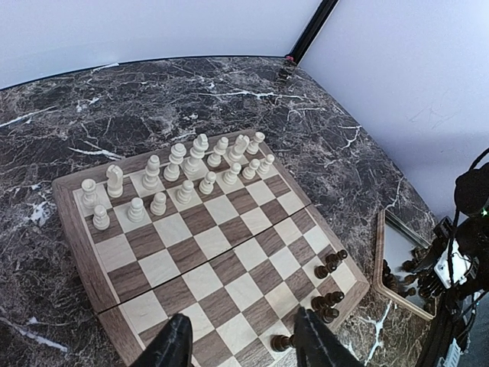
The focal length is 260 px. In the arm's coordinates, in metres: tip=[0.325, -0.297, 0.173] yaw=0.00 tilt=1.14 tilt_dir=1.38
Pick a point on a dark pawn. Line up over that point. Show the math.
Dark pawn: at (322, 271)
Spot straight below the gripper: (175, 345)
Error right in the picture: about 0.150 m
Error up in the picture: about 0.081 m
Picture right, in the arm's axes = (cos(yaw), sin(yaw)) = (cos(0.00), sin(0.00)) = (1.000, 0.000)
Picture up, in the arm's axes = (-sin(yaw), cos(yaw)) = (0.000, 1.000)
Move = error right * picture right + error up * picture up = 0.150 * (1.000, 0.000) + 0.081 * (0.000, 1.000) = (0.150, 0.081) m
Goal = tip + move = (0.325, -0.297) + (0.150, 0.081) = (0.475, -0.216) m
Distance to move = sqrt(0.150^2 + 0.081^2) = 0.170 m
Lined up to begin with (within 0.02 m)? 0.170 >= 0.02, so no
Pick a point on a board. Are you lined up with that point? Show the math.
Board: at (228, 259)
Spot straight below the gripper: (175, 345)
Error right in the picture: about 0.040 m
Error up in the picture: about 0.087 m
Picture right, in the arm's axes = (cos(yaw), sin(yaw)) = (cos(0.00), sin(0.00)) = (1.000, 0.000)
Picture up, in the arm's axes = (-sin(yaw), cos(yaw)) = (0.000, 1.000)
Move = error right * picture right + error up * picture up = 0.040 * (1.000, 0.000) + 0.087 * (0.000, 1.000) = (0.040, 0.087) m
Goal = tip + move = (0.325, -0.297) + (0.040, 0.087) = (0.365, -0.210) m
Distance to move = sqrt(0.040^2 + 0.087^2) = 0.096 m
Lined up (within 0.02 m)? 0.096 >= 0.02, so no
